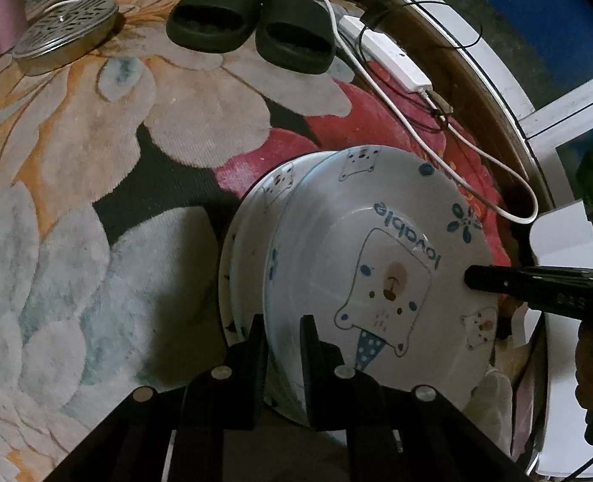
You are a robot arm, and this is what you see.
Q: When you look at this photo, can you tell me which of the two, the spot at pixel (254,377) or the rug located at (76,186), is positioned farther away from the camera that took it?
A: The rug located at (76,186)
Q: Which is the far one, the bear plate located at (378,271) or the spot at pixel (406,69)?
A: The spot at pixel (406,69)
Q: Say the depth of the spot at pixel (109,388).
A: 4.3 inches
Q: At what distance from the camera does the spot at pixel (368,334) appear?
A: 5.8 inches
